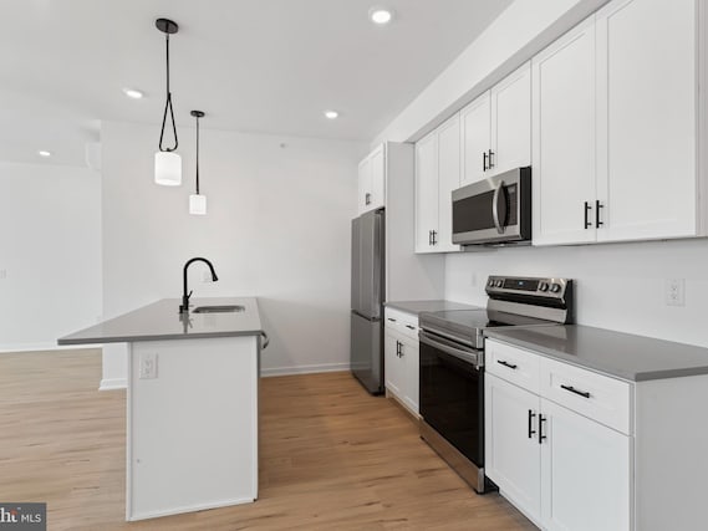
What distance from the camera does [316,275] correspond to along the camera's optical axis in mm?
4700

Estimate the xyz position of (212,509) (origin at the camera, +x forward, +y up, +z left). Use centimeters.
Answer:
(213, -125, 72)

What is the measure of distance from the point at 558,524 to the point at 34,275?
22.4 feet

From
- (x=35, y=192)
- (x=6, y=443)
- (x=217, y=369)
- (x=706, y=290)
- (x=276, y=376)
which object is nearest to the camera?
(x=706, y=290)

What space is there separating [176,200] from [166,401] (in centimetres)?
277

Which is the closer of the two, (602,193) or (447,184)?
(602,193)

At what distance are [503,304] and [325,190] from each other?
2589mm

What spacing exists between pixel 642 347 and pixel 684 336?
0.73 feet

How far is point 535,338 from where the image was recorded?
1.93 meters

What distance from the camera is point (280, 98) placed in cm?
362

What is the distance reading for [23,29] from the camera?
8.40 feet

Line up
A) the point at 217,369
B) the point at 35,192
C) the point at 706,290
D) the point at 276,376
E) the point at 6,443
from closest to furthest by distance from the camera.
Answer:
the point at 706,290, the point at 217,369, the point at 6,443, the point at 276,376, the point at 35,192

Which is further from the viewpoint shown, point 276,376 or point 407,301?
point 276,376

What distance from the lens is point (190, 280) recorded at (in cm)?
437

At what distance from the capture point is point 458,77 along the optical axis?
2875mm

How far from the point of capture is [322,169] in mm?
4758

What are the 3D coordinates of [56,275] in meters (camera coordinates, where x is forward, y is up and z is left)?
(5.93, -0.14, 4.21)

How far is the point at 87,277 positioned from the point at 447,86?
18.4 ft

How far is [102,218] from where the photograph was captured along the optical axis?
4.16 metres

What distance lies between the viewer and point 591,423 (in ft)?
5.03

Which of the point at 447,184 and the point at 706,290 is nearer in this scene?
the point at 706,290

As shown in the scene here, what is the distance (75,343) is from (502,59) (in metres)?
2.61

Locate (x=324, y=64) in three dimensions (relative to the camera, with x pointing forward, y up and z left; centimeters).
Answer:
(299, 145, 21)
